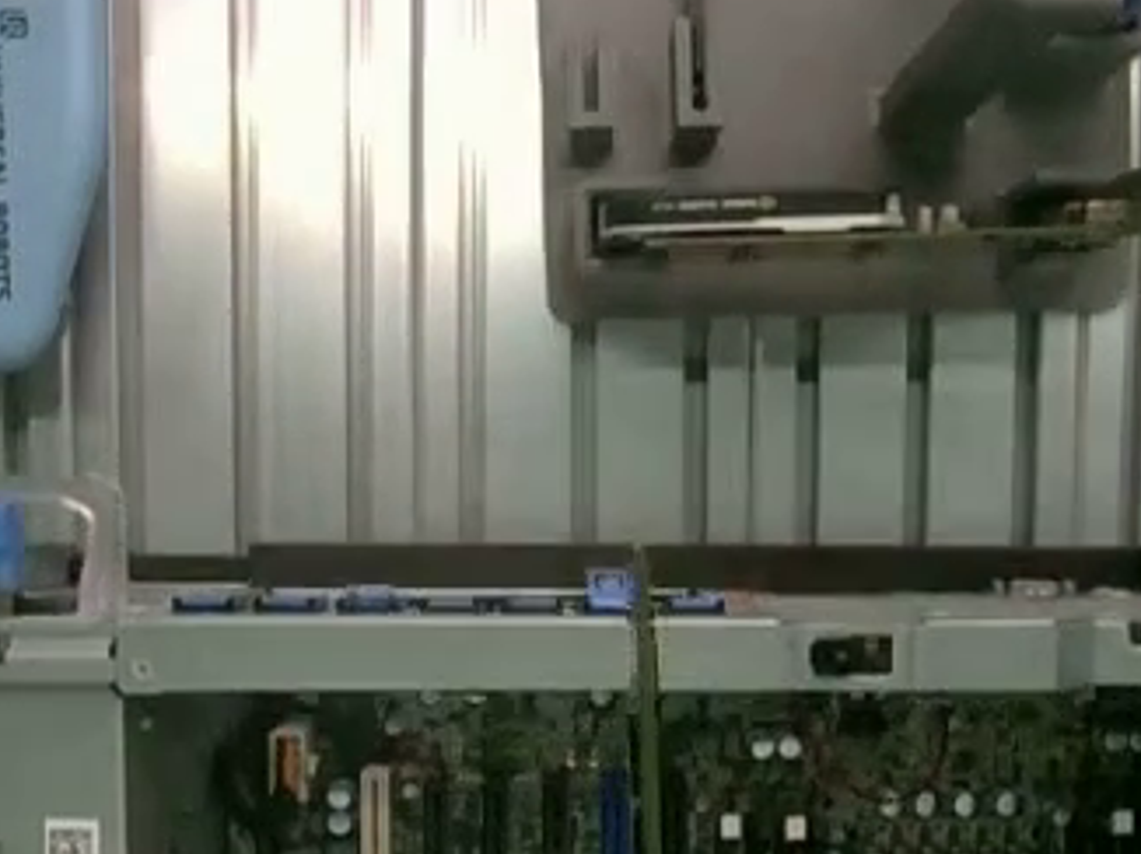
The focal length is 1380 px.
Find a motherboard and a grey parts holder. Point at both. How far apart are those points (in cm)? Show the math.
Motherboard: pixel (439, 845), depth ~ 47.2 cm
Grey parts holder: pixel (834, 57), depth ~ 47.2 cm
Gap across the image ~ 30.2 cm
Depth gap = 47.2 - 47.2 = 0.0 cm
Total distance = sqrt(gap across the image**2 + depth gap**2) = sqrt(30.2**2 + 0.0**2) = 30.2 cm
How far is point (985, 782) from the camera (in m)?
0.484
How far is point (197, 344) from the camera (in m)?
0.477
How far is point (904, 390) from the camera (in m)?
0.493
